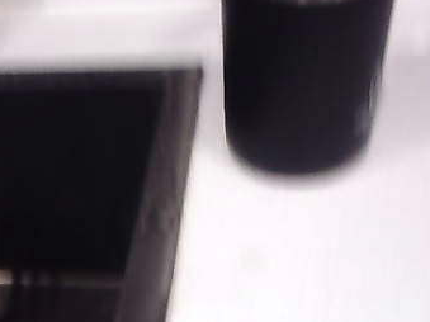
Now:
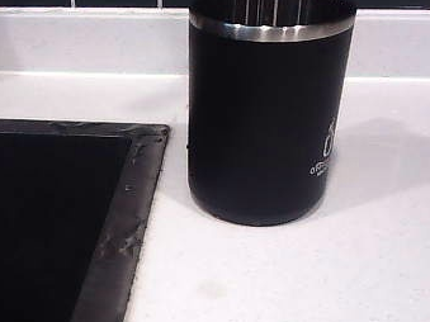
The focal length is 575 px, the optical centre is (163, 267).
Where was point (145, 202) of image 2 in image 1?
[182, 162]
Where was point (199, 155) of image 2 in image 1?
[235, 112]
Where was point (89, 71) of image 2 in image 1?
[114, 1]
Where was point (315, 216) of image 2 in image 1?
[360, 169]
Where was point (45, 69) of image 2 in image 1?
[68, 1]
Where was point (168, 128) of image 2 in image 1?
[201, 72]
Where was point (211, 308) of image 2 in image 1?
[254, 283]
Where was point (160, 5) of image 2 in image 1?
out of view
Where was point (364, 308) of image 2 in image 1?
[411, 278]
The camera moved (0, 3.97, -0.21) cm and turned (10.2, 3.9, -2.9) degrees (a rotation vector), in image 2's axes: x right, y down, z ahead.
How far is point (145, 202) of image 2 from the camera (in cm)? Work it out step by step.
Match in image 1: (182, 162)
Lens distortion: small
Corrected for the turn = (182, 162) rotated by (-10.2, -3.9, 2.9) degrees = (145, 266)
Shift in y = 266 - 202 = 64 px
Pixels from centre = 266 - 267 = -1 px
Depth = (focal length * move down - pixels from centre * move ahead) / shift = (575 * 3.97 - (-1) * (-0.21)) / 64 = (2282.75 - 0.21) / 64 = 2282.54 / 64 = 35.7 cm
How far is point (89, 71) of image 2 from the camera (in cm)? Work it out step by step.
Match in image 1: (114, 1)
Lens distortion: small
Corrected for the turn = (114, 1) rotated by (-10.2, -3.9, 2.9) degrees = (89, 113)
Shift in y = 113 - 71 = 42 px
Pixels from centre = 113 - 267 = -154 px
Depth = (focal length * move down - pixels from centre * move ahead) / shift = (575 * 3.97 - (-154) * (-0.21)) / 42 = (2282.75 - 32.34) / 42 = 2250.41 / 42 = 53.6 cm
